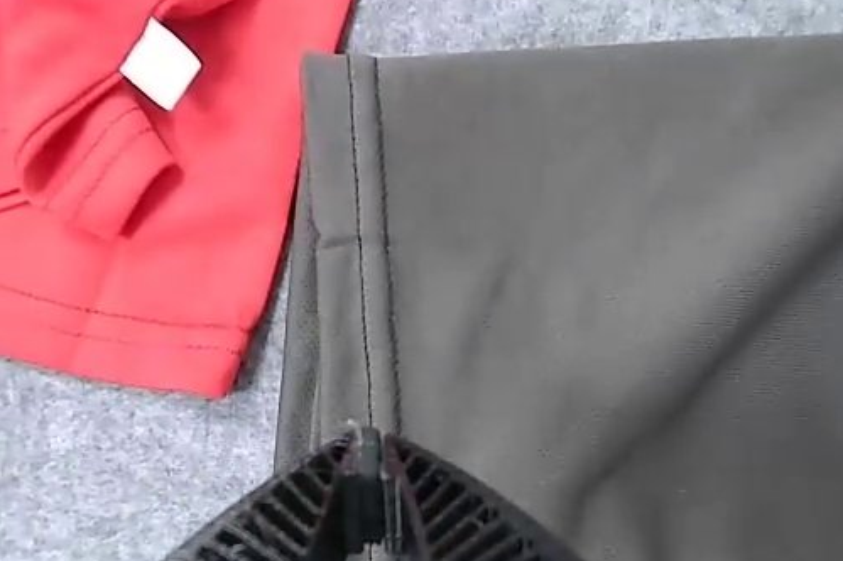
Sliding the olive shirt near [647, 345] over to the white label would move it in the image in this vertical direction: up.
In this shot, the vertical image direction of the olive shirt near [647, 345] with respect to the red shirt near [56, 92] is down.
If the olive shirt near [647, 345] were picked up and set down at the white label, it would have traveled across the image to the left.
Answer: to be horizontally centred in the photo, the red shirt near [56, 92] moves right.
